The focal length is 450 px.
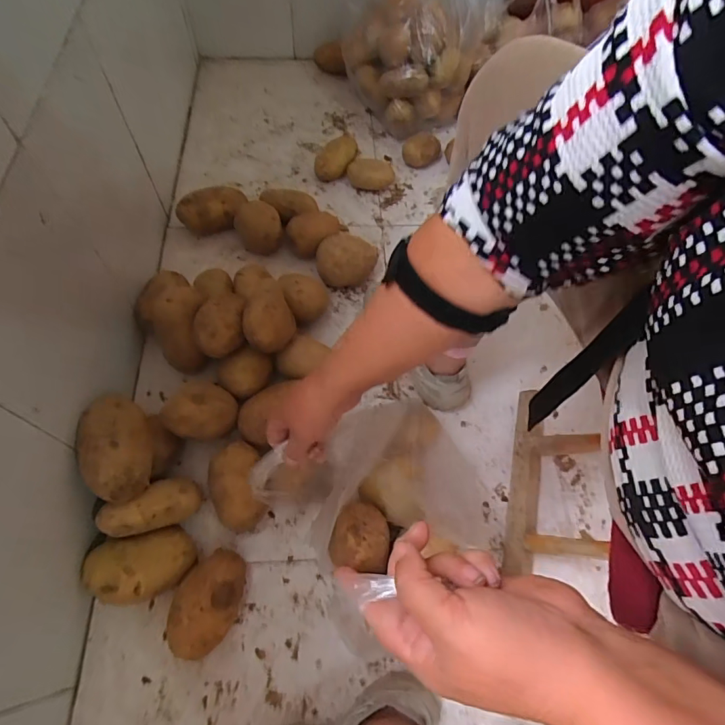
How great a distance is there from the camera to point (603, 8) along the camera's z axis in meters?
1.04

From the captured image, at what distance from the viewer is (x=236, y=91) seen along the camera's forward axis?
41.42 inches

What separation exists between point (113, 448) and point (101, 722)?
0.31 m

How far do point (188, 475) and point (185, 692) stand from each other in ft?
0.85

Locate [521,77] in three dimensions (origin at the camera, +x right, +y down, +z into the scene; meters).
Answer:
(0.153, -0.275, 0.436)

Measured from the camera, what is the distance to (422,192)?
0.94 meters

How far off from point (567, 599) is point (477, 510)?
0.43 m

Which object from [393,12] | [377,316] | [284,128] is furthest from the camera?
[284,128]

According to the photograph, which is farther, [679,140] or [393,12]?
[393,12]

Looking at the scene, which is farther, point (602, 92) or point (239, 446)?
point (239, 446)

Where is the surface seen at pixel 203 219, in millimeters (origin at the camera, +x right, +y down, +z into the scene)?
(-290, -262, 829)

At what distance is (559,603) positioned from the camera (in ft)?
0.70

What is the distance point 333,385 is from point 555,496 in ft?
1.45

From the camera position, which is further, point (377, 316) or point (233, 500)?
point (233, 500)

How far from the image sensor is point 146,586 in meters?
0.54

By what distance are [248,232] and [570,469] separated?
673 millimetres

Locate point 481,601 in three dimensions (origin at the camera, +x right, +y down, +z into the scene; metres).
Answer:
(0.054, 0.109, 0.206)

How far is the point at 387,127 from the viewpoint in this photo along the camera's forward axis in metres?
1.01

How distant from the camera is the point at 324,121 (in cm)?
104.5

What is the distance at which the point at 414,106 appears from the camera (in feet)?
3.18

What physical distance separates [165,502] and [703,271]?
1.911 feet

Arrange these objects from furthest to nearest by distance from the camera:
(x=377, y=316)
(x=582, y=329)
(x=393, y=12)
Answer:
1. (x=393, y=12)
2. (x=582, y=329)
3. (x=377, y=316)

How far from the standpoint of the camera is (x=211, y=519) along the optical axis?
0.62 metres
